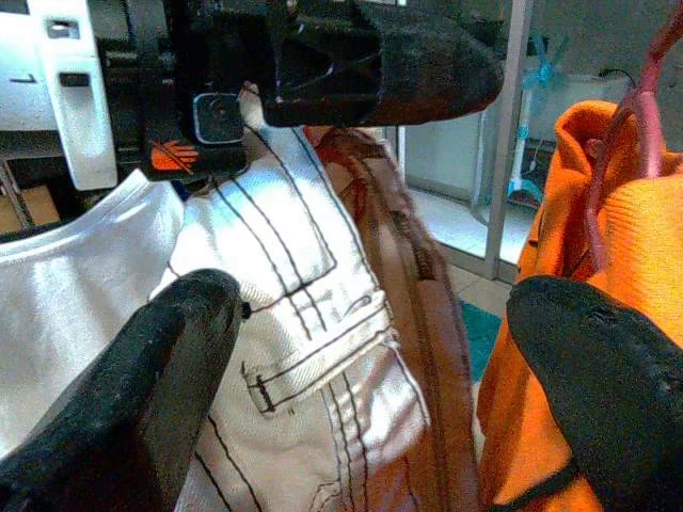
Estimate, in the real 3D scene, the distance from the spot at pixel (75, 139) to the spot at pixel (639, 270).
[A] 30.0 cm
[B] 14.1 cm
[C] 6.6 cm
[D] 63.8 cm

B

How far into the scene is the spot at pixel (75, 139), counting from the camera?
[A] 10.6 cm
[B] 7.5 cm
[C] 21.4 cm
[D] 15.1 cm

A

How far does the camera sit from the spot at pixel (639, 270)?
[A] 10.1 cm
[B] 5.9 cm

A

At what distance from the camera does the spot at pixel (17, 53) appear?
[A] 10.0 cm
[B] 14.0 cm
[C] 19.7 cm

A

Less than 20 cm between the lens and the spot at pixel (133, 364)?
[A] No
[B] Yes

B

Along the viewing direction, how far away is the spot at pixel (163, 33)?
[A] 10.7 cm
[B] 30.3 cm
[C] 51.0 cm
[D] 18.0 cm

A

